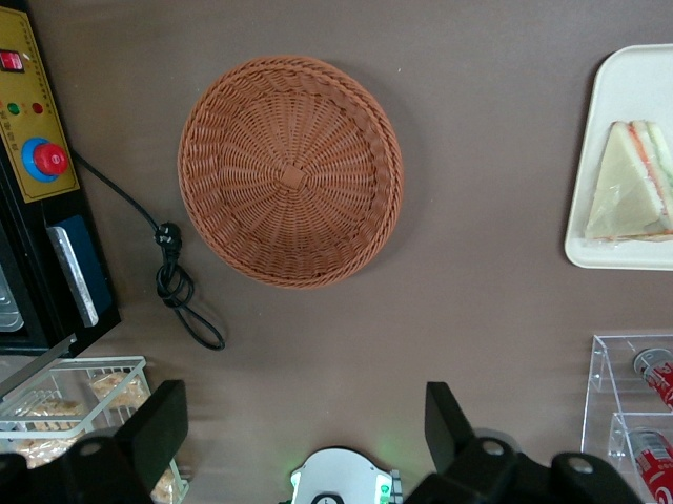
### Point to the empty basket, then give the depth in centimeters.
column 291, row 170, 54.4 cm

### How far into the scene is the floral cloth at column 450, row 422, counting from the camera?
Not in the image

